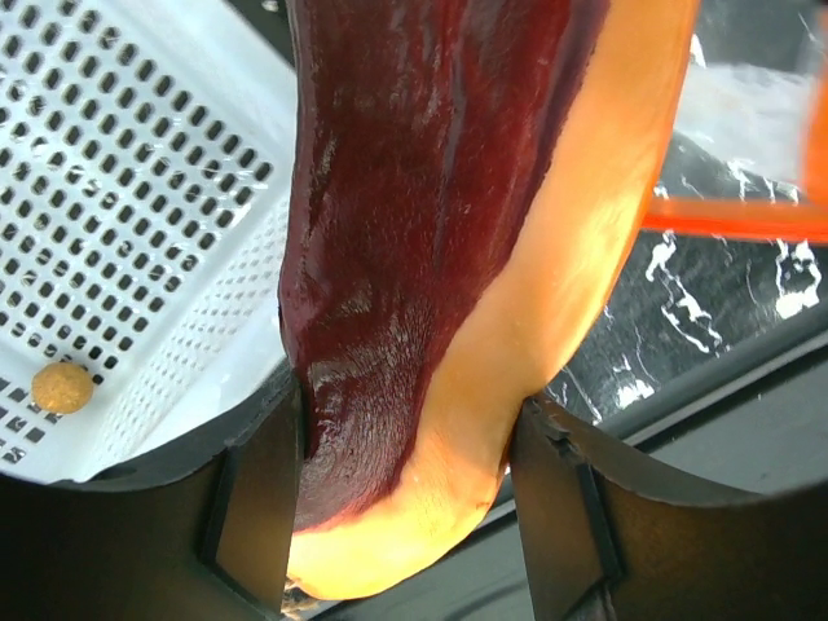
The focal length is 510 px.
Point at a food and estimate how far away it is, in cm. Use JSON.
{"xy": [61, 387], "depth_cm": 26.4}
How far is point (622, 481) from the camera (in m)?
0.069
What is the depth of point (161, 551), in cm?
6.0
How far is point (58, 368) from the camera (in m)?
0.267
